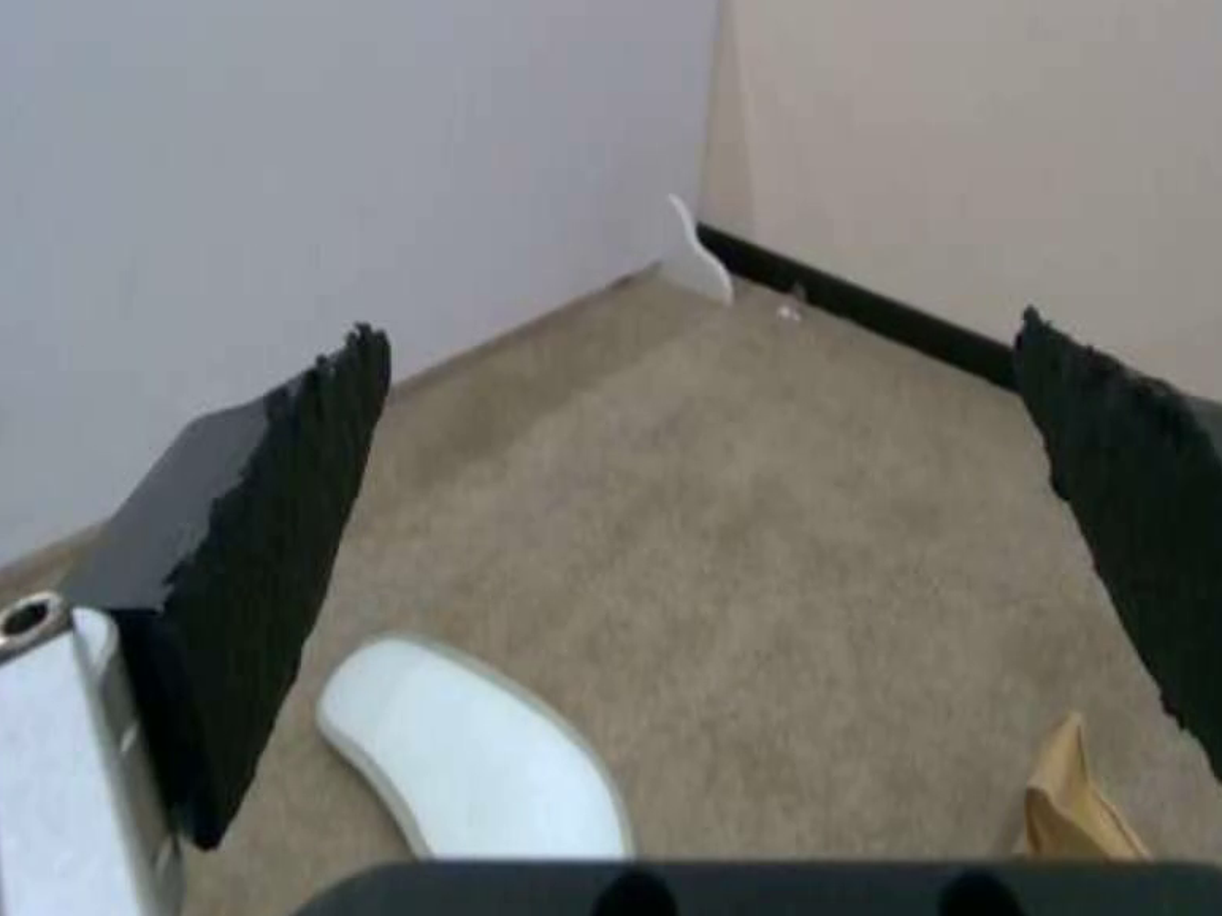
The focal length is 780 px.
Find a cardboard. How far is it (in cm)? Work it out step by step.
Location: (1076, 802)
Endpoints: (1023, 827), (1102, 788)
Apparent size = √((1102 - 1023)² + (827 - 788)²) = 88 px
Physical size ≈ 5.7 cm
Depth = focal length × physical size / apparent size = 780 × 5.7 / 88 = 50.5 cm
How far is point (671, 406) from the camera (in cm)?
101.0
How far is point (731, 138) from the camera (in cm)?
137.3
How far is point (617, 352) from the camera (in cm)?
110.4
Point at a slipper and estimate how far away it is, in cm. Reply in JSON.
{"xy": [471, 755], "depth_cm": 52.3}
